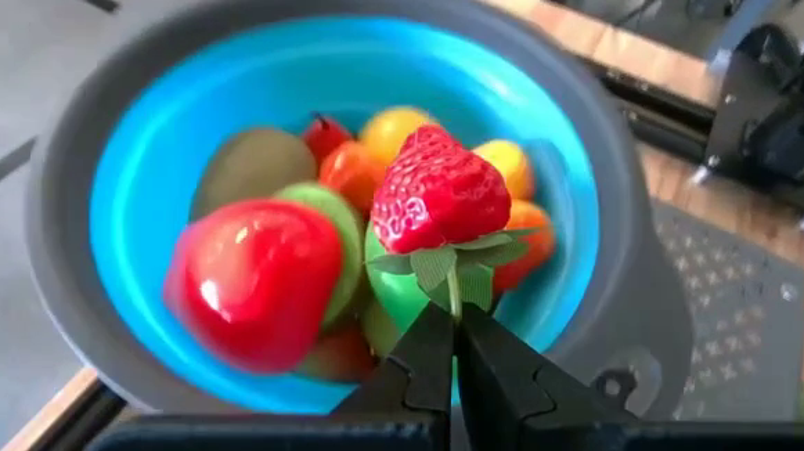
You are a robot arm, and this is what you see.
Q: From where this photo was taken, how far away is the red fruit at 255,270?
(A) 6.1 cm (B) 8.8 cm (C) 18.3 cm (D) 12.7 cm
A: D
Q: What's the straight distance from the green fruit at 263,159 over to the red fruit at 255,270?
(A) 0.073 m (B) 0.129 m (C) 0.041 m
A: A
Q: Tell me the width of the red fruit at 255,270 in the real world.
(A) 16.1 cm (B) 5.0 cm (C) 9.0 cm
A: B
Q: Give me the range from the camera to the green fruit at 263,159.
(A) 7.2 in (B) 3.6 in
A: A
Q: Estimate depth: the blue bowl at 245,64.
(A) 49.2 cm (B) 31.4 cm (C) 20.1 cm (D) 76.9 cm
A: C
